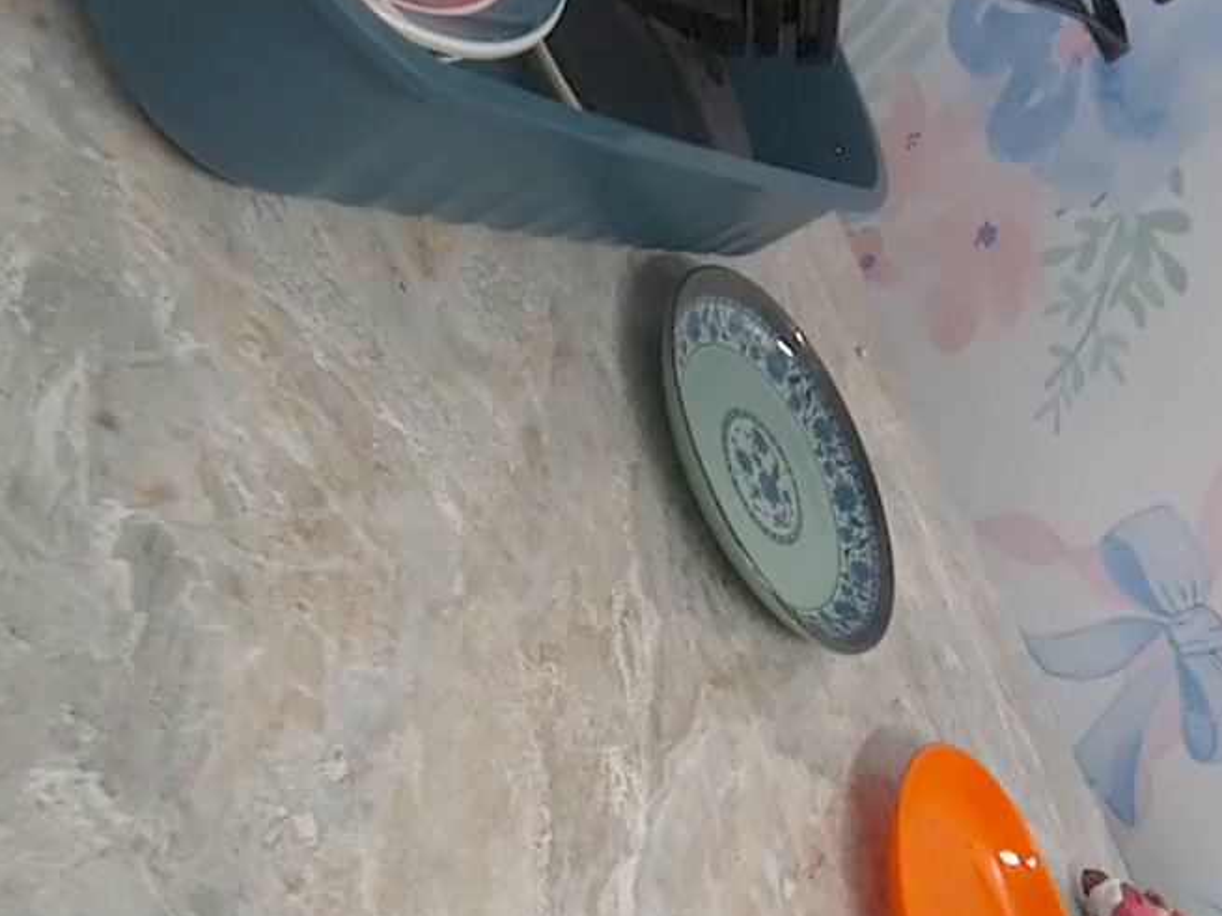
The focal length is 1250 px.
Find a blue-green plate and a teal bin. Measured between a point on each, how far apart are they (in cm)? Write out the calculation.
Blue-green plate: pixel (773, 452), depth ≈ 50.5 cm
Teal bin: pixel (237, 32), depth ≈ 26.0 cm
Difference across the image ≈ 15.3 cm
Depth difference = 50.5 − 26.0 = 24.5 cm
Distance = √(difference across the image² + depth difference²) = √(15.3² + 24.5²) = 28.9 cm
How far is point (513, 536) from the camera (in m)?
0.352
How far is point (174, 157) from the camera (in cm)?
30.0
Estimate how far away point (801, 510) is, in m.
0.506
